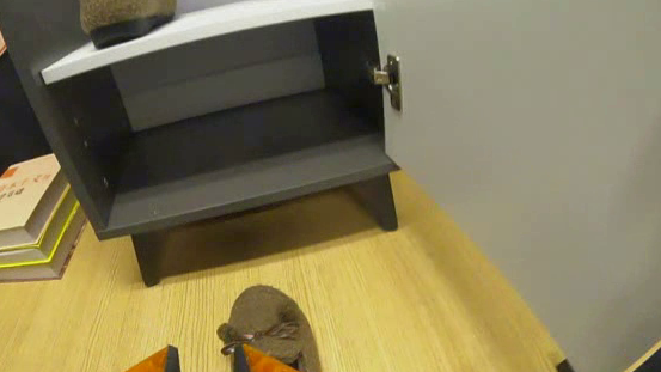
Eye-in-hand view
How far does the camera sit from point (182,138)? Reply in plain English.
The camera sees point (182,138) at a depth of 54.2 cm.
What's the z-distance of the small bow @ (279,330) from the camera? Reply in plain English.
The photo places the small bow @ (279,330) at a depth of 29.4 cm.
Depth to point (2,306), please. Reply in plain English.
Point (2,306) lies at roughly 36.9 cm from the camera.
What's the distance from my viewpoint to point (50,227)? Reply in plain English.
The depth of point (50,227) is 43.9 cm.
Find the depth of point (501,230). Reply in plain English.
Seen from the camera, point (501,230) lies at a depth of 27.0 cm.
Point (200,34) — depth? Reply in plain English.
Point (200,34) lies at roughly 29.8 cm from the camera.
